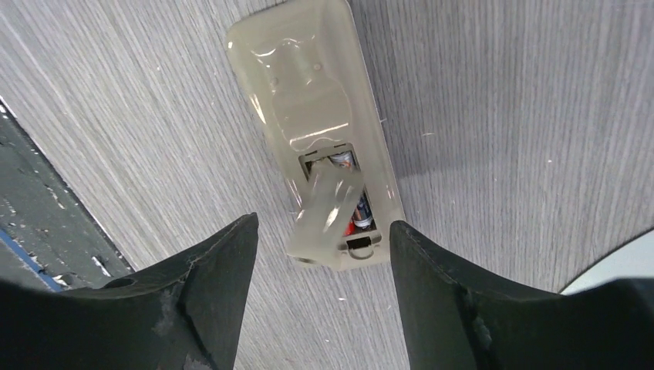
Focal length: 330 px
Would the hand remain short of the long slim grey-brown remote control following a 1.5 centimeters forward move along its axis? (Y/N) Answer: Y
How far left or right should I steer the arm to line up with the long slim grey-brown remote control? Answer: left 0.5 centimeters
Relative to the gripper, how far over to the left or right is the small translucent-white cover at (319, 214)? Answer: left 0.1 centimeters
